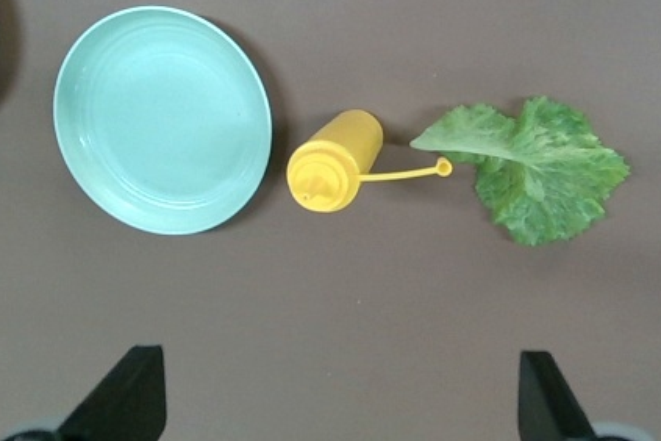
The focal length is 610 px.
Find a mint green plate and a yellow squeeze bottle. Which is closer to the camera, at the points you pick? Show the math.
Mint green plate: pixel (161, 119), depth ≈ 53.7 cm
Yellow squeeze bottle: pixel (333, 161), depth ≈ 37.5 cm
Compare the depths: 37.5 < 53.7
Answer: yellow squeeze bottle
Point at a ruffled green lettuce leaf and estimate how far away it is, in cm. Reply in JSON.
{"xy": [541, 168], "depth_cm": 48.8}
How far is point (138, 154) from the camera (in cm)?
54.6
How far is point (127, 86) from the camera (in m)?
0.53
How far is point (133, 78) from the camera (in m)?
0.53
